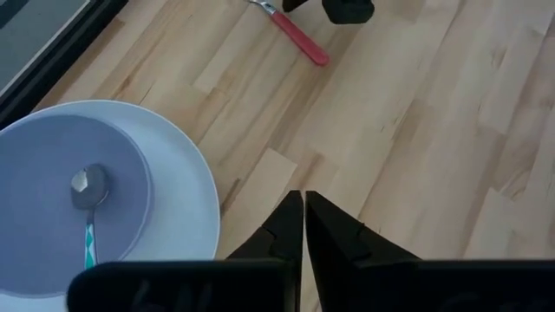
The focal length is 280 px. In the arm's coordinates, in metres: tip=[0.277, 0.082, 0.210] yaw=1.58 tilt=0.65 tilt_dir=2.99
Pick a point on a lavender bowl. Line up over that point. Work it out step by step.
Lavender bowl: pixel (50, 144)
Going straight down, the gripper lands at: (266, 230)
Gap right in the picture ≈ -0.204 m
Gap up in the picture ≈ 0.073 m
Picture right, in the arm's axes = (cos(yaw), sin(yaw)) = (cos(1.58), sin(1.58)) = (-0.009, 1.000)
Picture up, in the arm's axes = (-sin(yaw), cos(yaw)) = (-1.000, -0.009)
Move = gap right · picture right + gap up · picture up = -0.204 · (-0.009, 1.000) + 0.073 · (-1.000, -0.009) = (-0.071, -0.205) m
New position = tip + move = (0.277, 0.082) + (-0.071, -0.205) = (0.206, -0.123) m
Distance to move = √((-0.071)² + (-0.205)²) = 0.217 m
Lined up to begin with (within 0.02 m)? 0.217 ≥ 0.02, so no
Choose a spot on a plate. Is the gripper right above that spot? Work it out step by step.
Plate: pixel (179, 235)
Going straight down, the gripper lands at: (266, 230)
Gap right in the picture ≈ -0.093 m
Gap up in the picture ≈ -0.006 m
Picture right, in the arm's axes = (cos(yaw), sin(yaw)) = (cos(1.58), sin(1.58)) = (-0.009, 1.000)
Picture up, in the arm's axes = (-sin(yaw), cos(yaw)) = (-1.000, -0.009)
Move = gap right · picture right + gap up · picture up = -0.093 · (-0.009, 1.000) + (-0.006) · (-1.000, -0.009) = (0.007, -0.093) m
New position = tip + move = (0.277, 0.082) + (0.007, -0.093) = (0.284, -0.011) m
Distance to move = √(0.007² + (-0.093)²) = 0.093 m
Lined up (within 0.02 m)? 0.093 ≥ 0.02, so no
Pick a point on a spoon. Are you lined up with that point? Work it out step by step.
Spoon: pixel (89, 181)
Going straight down, the gripper lands at: (266, 230)
Gap right in the picture ≈ -0.180 m
Gap up in the picture ≈ 0.045 m
Picture right, in the arm's axes = (cos(yaw), sin(yaw)) = (cos(1.58), sin(1.58)) = (-0.009, 1.000)
Picture up, in the arm's axes = (-sin(yaw), cos(yaw)) = (-1.000, -0.009)
Move = gap right · picture right + gap up · picture up = -0.180 · (-0.009, 1.000) + 0.045 · (-1.000, -0.009) = (-0.043, -0.180) m
New position = tip + move = (0.277, 0.082) + (-0.043, -0.180) = (0.234, -0.098) m
Distance to move = √((-0.043)² + (-0.180)²) = 0.185 m
Lined up (within 0.02 m)? 0.185 ≥ 0.02, so no
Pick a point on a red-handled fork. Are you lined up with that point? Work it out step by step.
Red-handled fork: pixel (315, 52)
Going straight down, the gripper lands at: (266, 230)
Gap right in the picture ≈ 0.060 m
Gap up in the picture ≈ 0.226 m
Picture right, in the arm's axes = (cos(yaw), sin(yaw)) = (cos(1.58), sin(1.58)) = (-0.009, 1.000)
Picture up, in the arm's axes = (-sin(yaw), cos(yaw)) = (-1.000, -0.009)
Move = gap right · picture right + gap up · picture up = 0.060 · (-0.009, 1.000) + 0.226 · (-1.000, -0.009) = (-0.227, 0.058) m
New position = tip + move = (0.277, 0.082) + (-0.227, 0.058) = (0.050, 0.140) m
Distance to move = √((-0.227)² + 0.058²) = 0.234 m
Lined up (within 0.02 m)? 0.234 ≥ 0.02, so no
